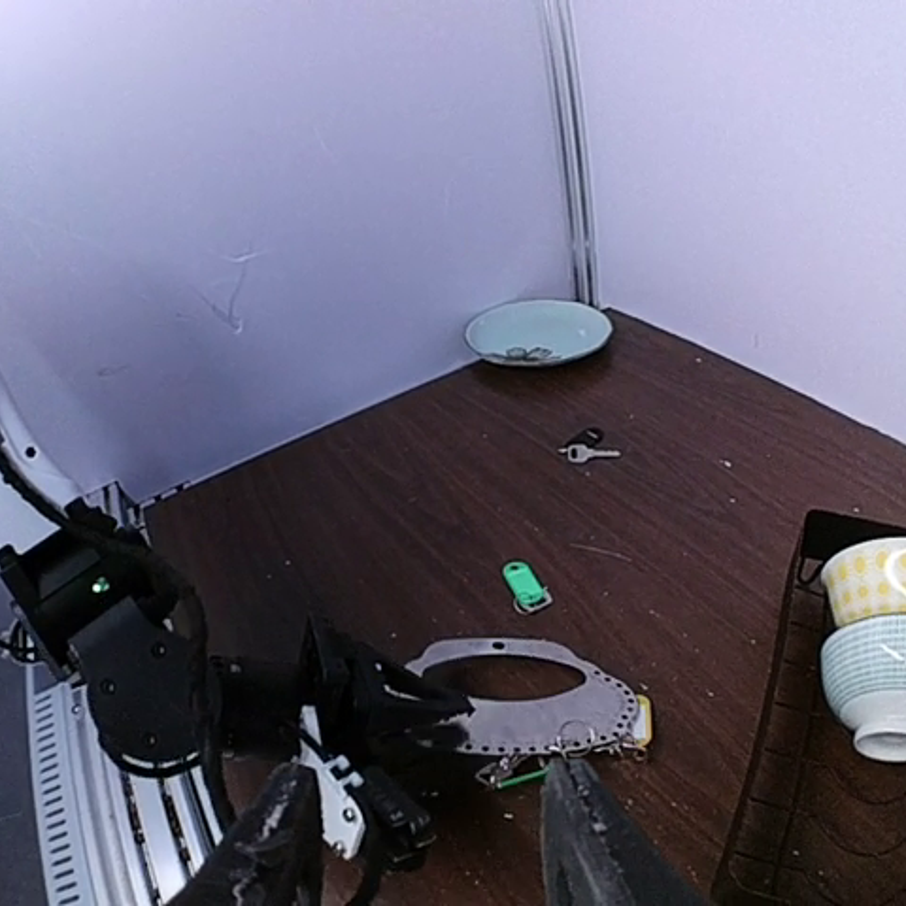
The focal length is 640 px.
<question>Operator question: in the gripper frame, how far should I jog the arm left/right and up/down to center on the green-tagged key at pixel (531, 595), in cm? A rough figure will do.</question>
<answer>9 cm to the right, 22 cm down</answer>
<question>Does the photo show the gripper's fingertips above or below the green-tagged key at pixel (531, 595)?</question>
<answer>below</answer>
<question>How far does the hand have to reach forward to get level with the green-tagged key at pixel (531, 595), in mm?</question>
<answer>346 mm</answer>
